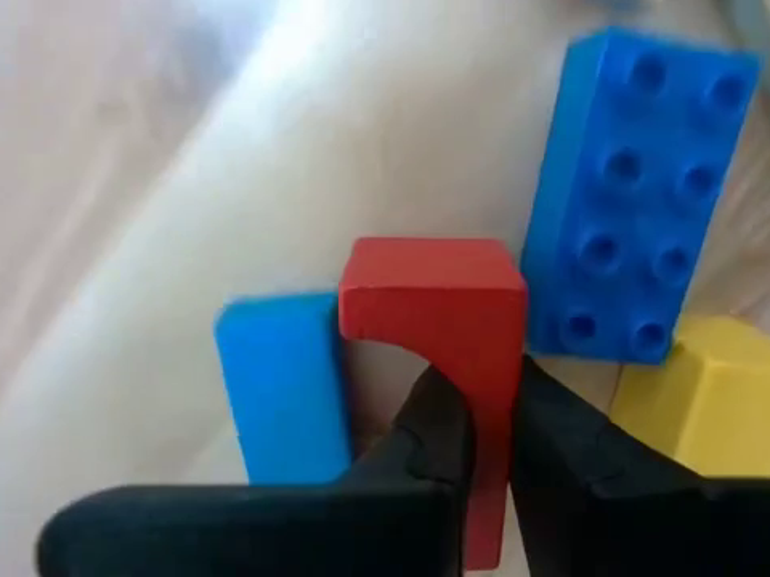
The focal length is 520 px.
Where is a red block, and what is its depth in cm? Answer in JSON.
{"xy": [432, 313], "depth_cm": 8.2}
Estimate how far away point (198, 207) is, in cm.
10.9
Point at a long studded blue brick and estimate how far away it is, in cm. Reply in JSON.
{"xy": [639, 191], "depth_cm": 9.9}
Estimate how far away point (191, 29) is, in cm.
9.8
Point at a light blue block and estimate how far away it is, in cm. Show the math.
Location: (287, 385)
Edges: (228, 396), (346, 384)
Span in pixels = √((346 - 228)² + (396 - 384)²) = 119 px
Physical span ≈ 2.3 cm
Depth = focal length · physical span / span in pixels = 520 · 2.3 / 119 = 10.1 cm
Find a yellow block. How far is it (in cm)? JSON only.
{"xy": [719, 393], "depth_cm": 10.7}
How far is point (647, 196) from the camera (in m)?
0.099
